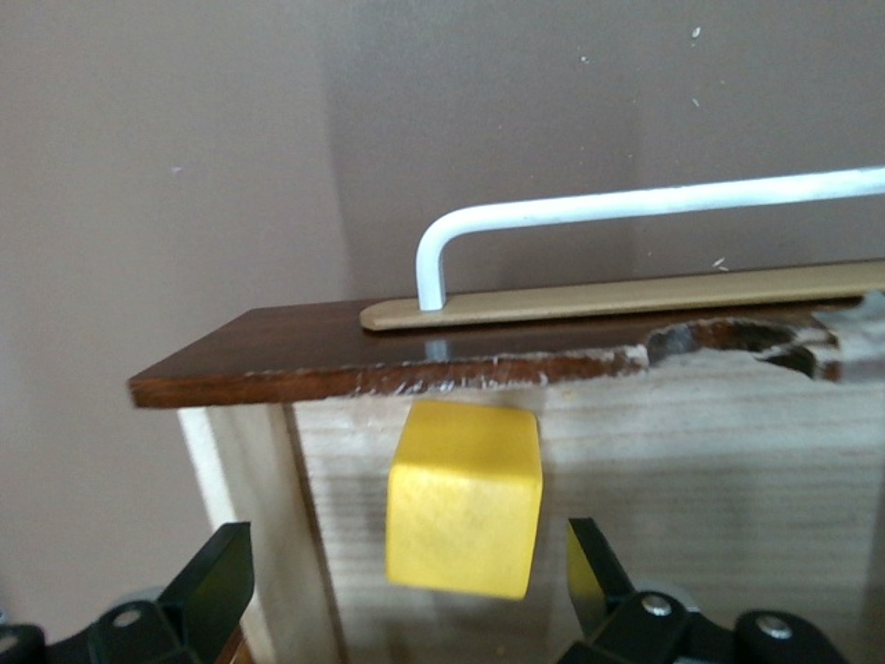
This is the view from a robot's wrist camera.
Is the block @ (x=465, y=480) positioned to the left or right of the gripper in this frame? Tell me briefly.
The lateral correction needed for the block @ (x=465, y=480) is to the right.
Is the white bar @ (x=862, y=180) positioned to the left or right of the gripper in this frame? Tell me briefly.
The lateral correction needed for the white bar @ (x=862, y=180) is to the right.
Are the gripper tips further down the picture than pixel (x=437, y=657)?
No.
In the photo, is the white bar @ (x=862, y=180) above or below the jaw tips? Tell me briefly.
The white bar @ (x=862, y=180) appears above the jaw tips in the photo.
